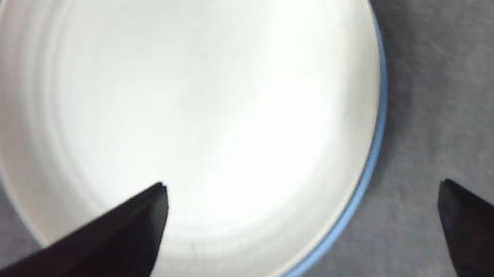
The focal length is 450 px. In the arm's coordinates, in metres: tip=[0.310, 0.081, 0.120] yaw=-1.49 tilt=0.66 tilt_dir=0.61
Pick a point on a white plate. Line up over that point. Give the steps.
White plate: at (186, 43)
Where the gripper would land: (364, 188)
Gap right in the image ≈ -0.098 m
Gap up in the image ≈ 0.075 m
Image right, in the arm's axes = (cos(yaw), sin(yaw)) = (cos(-1.49), sin(-1.49)) = (0.081, -0.997)
Image up, in the arm's axes = (-sin(yaw), cos(yaw)) = (0.997, 0.081)
Move = gap right · image right + gap up · image up = -0.098 · (0.081, -0.997) + 0.075 · (0.997, 0.081) = (0.067, 0.104) m
Target = tip + move = (0.310, 0.081) + (0.067, 0.104) = (0.377, 0.185) m
Distance to move = √(0.067² + 0.104²) = 0.124 m
Lined up to begin with (within 0.02 m)? 0.124 ≥ 0.02, so no
